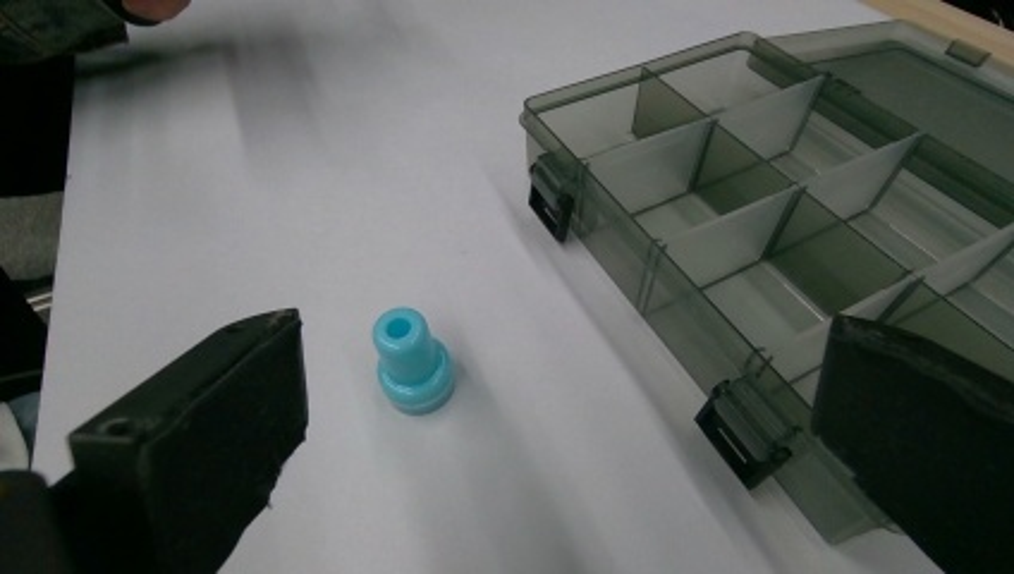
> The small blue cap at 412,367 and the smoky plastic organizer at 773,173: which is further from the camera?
The smoky plastic organizer.
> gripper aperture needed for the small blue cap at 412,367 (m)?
Approx. 0.025 metres.
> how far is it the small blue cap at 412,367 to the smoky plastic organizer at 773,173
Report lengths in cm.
Approx. 15.2 centimetres.
